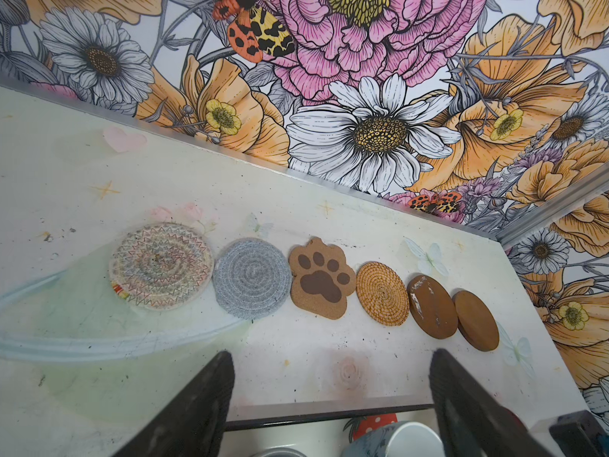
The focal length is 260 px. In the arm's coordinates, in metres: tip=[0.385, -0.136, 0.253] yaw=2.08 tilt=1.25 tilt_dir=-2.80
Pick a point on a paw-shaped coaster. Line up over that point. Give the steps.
Paw-shaped coaster: at (324, 283)
Spot straight below the gripper: (221, 435)
Error right in the picture ≈ 0.103 m
Error up in the picture ≈ 0.176 m
Picture right, in the arm's axes = (cos(yaw), sin(yaw)) = (cos(2.08), sin(2.08)) = (-0.487, 0.873)
Picture up, in the arm's axes = (-sin(yaw), cos(yaw)) = (-0.873, -0.487)
Move = error right × picture right + error up × picture up = 0.103 × (-0.487, 0.873) + 0.176 × (-0.873, -0.487) = (-0.204, 0.004) m
Target = tip + move = (0.385, -0.136) + (-0.204, 0.004) = (0.181, -0.132) m
Distance to move = √((-0.204)² + 0.004²) = 0.204 m
Lined up to begin with (within 0.02 m)? 0.204 ≥ 0.02, so no
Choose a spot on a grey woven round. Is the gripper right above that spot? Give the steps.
Grey woven round: at (252, 275)
Spot straight below the gripper: (221, 435)
Error right in the picture ≈ -0.004 m
Error up in the picture ≈ 0.163 m
Picture right, in the arm's axes = (cos(yaw), sin(yaw)) = (cos(2.08), sin(2.08)) = (-0.487, 0.873)
Picture up, in the arm's axes = (-sin(yaw), cos(yaw)) = (-0.873, -0.487)
Move = error right × picture right + error up × picture up = -0.004 × (-0.487, 0.873) + 0.163 × (-0.873, -0.487) = (-0.140, -0.083) m
Target = tip + move = (0.385, -0.136) + (-0.140, -0.083) = (0.245, -0.219) m
Distance to move = √((-0.140)² + (-0.083)²) = 0.163 m
Lined up (within 0.02 m)? 0.163 ≥ 0.02, so no
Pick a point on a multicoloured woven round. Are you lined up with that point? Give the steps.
Multicoloured woven round: at (161, 264)
Spot straight below the gripper: (221, 435)
Error right in the picture ≈ -0.111 m
Error up in the picture ≈ 0.149 m
Picture right, in the arm's axes = (cos(yaw), sin(yaw)) = (cos(2.08), sin(2.08)) = (-0.487, 0.873)
Picture up, in the arm's axes = (-sin(yaw), cos(yaw)) = (-0.873, -0.487)
Move = error right × picture right + error up × picture up = -0.111 × (-0.487, 0.873) + 0.149 × (-0.873, -0.487) = (-0.076, -0.169) m
Target = tip + move = (0.385, -0.136) + (-0.076, -0.169) = (0.309, -0.305) m
Distance to move = √((-0.076)² + (-0.169)²) = 0.185 m
Lined up (within 0.02 m)? 0.185 ≥ 0.02, so no
